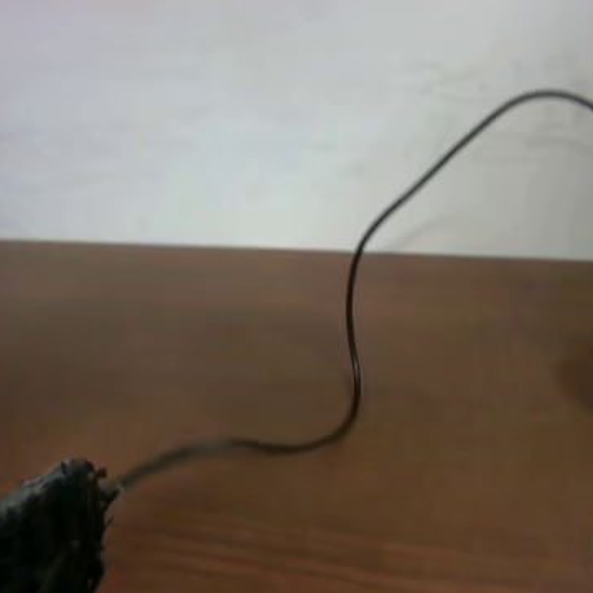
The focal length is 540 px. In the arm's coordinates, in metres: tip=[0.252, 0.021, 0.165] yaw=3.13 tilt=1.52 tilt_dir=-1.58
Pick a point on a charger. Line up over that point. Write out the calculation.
Charger: pixel (351, 331)
Going straight down, the gripper lands: below the picture
Offset right in the picture ≈ -0.015 m
Offset up in the picture ≈ 0.339 m
Picture right, in the arm's axes = (cos(yaw), sin(yaw)) = (cos(3.13), sin(3.13)) = (-1.000, 0.012)
Picture up, in the arm's axes = (-sin(yaw), cos(yaw)) = (-0.012, -1.000)
Move = offset right × picture right + offset up × picture up = -0.015 × (-1.000, 0.012) + 0.339 × (-0.012, -1.000) = (0.011, -0.339) m
New position = tip + move = (0.252, 0.021) + (0.011, -0.339) = (0.263, -0.318) m
Length of the move = √(0.011² + (-0.339)²) = 0.339 m
Already lined up (within 0.02 m)? 0.339 ≥ 0.02, so no
